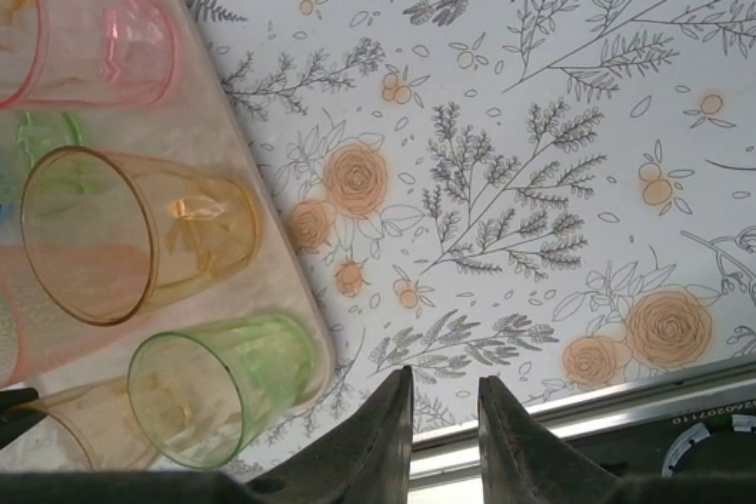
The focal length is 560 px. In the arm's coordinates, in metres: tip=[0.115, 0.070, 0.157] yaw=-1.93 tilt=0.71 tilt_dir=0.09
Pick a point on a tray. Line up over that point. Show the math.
Tray: at (193, 130)
Spot straight below the gripper: (552, 286)
Offset right in the picture: about -0.215 m
Offset up in the picture: about 0.081 m
Picture right, in the arm's axes = (cos(yaw), sin(yaw)) = (cos(-1.93), sin(-1.93)) = (-0.352, -0.936)
Picture up, in the arm's axes = (-sin(yaw), cos(yaw)) = (0.936, -0.352)
Move = offset right * picture right + offset up * picture up = -0.215 * (-0.352, -0.936) + 0.081 * (0.936, -0.352) = (0.151, 0.173) m
Target = tip + move = (0.115, 0.070) + (0.151, 0.173) = (0.266, 0.243) m
Distance to move = sqrt(0.151^2 + 0.173^2) = 0.230 m
Lined up before the move (within 0.02 m)? 0.230 >= 0.02, so no
